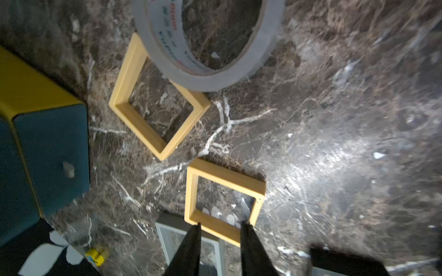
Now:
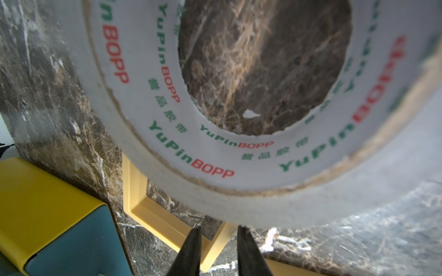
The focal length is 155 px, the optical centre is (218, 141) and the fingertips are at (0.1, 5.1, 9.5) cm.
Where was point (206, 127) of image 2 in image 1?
[188, 53]
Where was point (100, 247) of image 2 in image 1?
[71, 138]
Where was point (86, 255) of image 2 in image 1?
[60, 138]
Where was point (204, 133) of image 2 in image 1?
[186, 56]
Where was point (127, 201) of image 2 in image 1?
[115, 97]
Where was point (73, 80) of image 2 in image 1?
out of view
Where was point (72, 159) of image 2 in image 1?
[59, 55]
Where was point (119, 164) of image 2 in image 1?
[110, 70]
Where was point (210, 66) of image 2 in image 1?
[200, 16]
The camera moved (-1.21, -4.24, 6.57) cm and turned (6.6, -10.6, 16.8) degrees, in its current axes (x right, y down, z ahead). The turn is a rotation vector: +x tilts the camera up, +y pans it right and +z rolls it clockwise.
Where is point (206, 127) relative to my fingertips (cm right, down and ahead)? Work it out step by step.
In image 1: (188, 53)
Lens distortion: small, but non-square pixels can throw off triangulation
Depth ≈ 8.3 cm
Right of the camera = (x - centre x) × depth / focal length = (206 - 218) × 8.3 / 155 = -0.6 cm
Down from the camera = (y - centre y) × depth / focal length = (127 - 141) × 8.3 / 155 = -0.7 cm
Offset = (right, down, depth) - fingertips = (-0.6, -0.7, 8.3) - (0.1, 5.1, 9.5) = (-0.7, -5.8, -1.2) cm
Between the fingers? no
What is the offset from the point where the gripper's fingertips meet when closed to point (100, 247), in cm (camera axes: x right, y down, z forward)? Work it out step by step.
In image 1: (71, 138)
Lens distortion: small, but non-square pixels can throw off triangulation
Depth ≈ 19.0 cm
Right of the camera ≈ -14.6 cm
Down from the camera ≈ 12.1 cm
Offset = (right, down, depth) - fingertips = (-14.6, 12.1, 19.0) - (0.1, 5.1, 9.5) = (-14.7, 7.0, 9.5) cm
Between the fingers? no
